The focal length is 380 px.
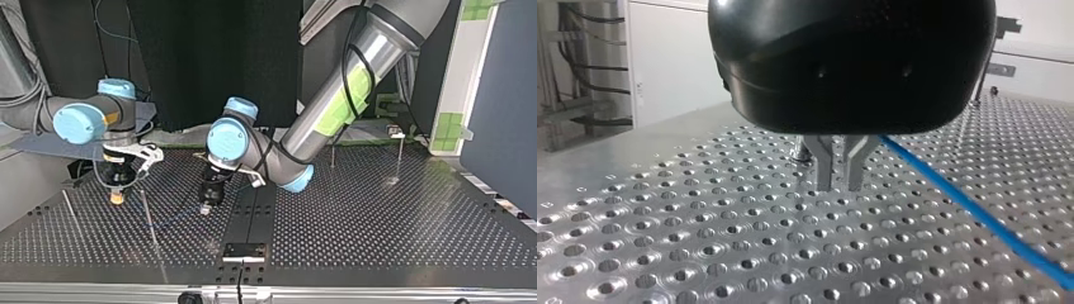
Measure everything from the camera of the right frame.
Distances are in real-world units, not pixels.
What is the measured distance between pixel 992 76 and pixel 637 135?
1012mm

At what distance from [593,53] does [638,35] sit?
0.48m

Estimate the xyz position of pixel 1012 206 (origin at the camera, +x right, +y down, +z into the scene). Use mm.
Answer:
(136, 29, 260)

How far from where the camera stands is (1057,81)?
3.303ft

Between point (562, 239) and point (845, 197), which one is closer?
point (562, 239)

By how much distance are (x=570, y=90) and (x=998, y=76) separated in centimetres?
181.3

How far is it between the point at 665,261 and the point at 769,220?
59 mm

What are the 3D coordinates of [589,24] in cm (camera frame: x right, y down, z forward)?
(-100.3, -63.5, 175.6)

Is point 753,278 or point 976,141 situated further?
point 976,141

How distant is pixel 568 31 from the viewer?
66.59 inches

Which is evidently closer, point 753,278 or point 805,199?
point 753,278

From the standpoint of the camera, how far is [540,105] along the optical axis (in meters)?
1.70

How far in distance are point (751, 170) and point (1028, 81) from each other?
39.91 inches

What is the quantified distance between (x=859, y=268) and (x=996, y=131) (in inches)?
12.26

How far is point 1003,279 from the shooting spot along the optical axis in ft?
0.61

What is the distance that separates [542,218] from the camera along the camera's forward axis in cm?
18.9

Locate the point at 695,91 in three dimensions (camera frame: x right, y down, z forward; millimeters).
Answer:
(-434, -275, 1468)

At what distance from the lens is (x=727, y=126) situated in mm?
343

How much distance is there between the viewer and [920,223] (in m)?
0.22

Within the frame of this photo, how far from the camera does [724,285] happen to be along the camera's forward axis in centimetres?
16.1

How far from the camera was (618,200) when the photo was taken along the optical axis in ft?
0.70

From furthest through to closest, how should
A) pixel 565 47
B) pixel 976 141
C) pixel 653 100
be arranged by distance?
pixel 565 47 > pixel 653 100 > pixel 976 141

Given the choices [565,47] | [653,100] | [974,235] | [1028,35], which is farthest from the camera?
[565,47]
